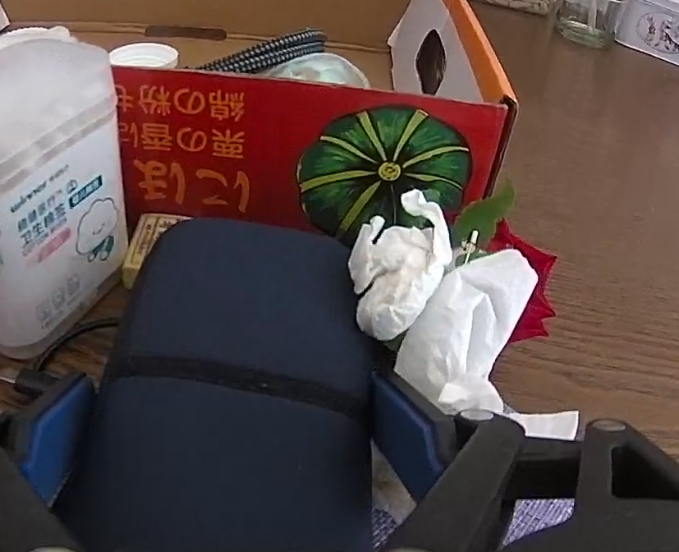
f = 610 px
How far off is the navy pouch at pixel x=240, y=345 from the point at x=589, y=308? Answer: ~15.8 cm
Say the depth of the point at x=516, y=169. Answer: The point at x=516, y=169 sits about 31.0 cm away.
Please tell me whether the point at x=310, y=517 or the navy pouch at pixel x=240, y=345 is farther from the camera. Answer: The navy pouch at pixel x=240, y=345, it's more distant.
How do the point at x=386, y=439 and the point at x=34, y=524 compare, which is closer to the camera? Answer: Going with the point at x=34, y=524.
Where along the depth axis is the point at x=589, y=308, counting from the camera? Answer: 23.4 cm, roughly.
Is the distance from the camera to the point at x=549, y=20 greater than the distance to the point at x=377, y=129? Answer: Yes.
